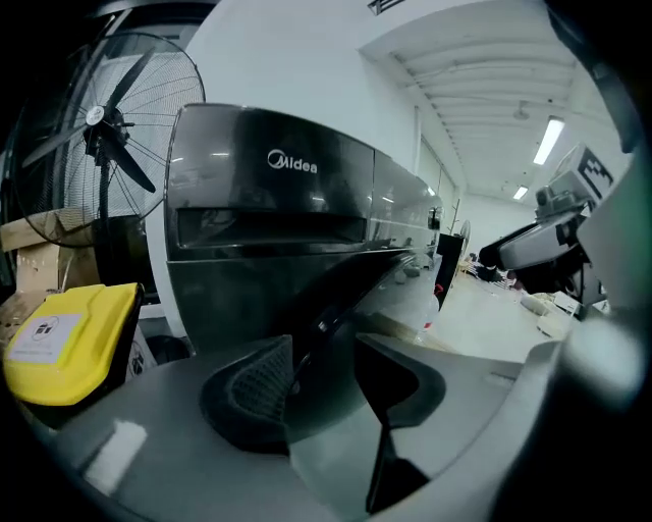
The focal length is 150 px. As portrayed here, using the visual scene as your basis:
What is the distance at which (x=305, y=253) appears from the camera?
0.148 metres

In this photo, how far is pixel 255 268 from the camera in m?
0.126

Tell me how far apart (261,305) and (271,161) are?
0.128 meters

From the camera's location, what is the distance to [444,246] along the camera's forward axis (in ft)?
5.559

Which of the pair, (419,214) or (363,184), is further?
(419,214)

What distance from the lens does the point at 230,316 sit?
12.5cm

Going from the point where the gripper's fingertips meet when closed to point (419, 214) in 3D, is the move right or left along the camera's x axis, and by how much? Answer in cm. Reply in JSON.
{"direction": "right", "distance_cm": 16.8}

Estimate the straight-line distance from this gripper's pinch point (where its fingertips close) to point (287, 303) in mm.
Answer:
64

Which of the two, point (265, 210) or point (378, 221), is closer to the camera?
point (265, 210)

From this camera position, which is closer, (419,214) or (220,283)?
(220,283)

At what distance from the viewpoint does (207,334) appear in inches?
4.59

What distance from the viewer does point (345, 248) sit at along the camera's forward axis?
0.174 metres

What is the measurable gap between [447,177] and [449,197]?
0.658 metres

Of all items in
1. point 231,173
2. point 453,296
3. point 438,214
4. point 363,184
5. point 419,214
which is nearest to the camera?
point 231,173

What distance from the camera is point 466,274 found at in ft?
10.662

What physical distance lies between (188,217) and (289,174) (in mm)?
86

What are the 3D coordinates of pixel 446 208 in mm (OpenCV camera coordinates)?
(3315, -1436, 3447)

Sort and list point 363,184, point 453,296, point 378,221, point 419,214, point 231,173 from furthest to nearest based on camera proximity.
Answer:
point 453,296 → point 419,214 → point 378,221 → point 363,184 → point 231,173

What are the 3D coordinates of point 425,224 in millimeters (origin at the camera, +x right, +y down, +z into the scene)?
(210, -76, 286)

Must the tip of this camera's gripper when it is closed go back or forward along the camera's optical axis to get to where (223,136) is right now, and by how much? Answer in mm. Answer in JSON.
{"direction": "back", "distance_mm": 27}

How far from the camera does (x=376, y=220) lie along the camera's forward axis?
0.189 metres

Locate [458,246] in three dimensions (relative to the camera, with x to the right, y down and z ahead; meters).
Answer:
(1.643, -0.181, 1.540)

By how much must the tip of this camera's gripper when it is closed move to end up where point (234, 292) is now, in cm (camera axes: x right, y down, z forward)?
(-8.7, -2.6, 1.2)

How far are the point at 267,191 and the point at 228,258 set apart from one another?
0.205 ft

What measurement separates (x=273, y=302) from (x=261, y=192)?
0.101 meters

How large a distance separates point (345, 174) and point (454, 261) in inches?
84.59

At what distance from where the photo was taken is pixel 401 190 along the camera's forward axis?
0.672ft
